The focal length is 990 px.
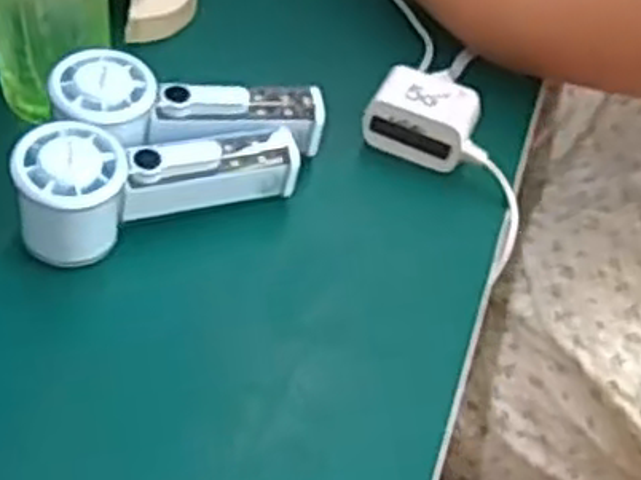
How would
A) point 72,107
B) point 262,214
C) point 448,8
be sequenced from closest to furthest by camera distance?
1. point 72,107
2. point 262,214
3. point 448,8

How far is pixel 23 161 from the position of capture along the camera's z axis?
0.50 m

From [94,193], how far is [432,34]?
0.27 m

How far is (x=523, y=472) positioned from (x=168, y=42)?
420 mm

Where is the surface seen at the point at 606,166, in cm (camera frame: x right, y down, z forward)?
(24.0, -6.2, 85.0)

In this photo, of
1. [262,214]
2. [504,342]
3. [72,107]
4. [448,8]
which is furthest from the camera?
[504,342]

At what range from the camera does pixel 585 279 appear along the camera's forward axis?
28.30 inches

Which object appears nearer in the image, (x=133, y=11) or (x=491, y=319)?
(x=133, y=11)

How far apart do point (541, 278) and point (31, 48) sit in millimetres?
391

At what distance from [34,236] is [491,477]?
1.425 feet

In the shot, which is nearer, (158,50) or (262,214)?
(262,214)

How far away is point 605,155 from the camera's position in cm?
86.2

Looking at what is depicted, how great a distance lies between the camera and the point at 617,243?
0.74m

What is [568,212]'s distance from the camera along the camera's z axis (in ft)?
2.52

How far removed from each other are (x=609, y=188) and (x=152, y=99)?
435 millimetres

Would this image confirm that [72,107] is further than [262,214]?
No

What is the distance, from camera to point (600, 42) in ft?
1.93

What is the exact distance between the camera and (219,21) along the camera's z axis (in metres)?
0.67

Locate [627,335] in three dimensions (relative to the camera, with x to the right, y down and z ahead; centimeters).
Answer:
(21.2, 6.6, 70.1)

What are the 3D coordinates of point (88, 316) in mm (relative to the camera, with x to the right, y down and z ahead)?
(-127, 42, 539)

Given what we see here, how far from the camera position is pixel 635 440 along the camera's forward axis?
710 millimetres

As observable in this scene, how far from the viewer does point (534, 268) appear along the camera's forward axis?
73.4 centimetres

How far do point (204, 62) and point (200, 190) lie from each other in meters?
0.13
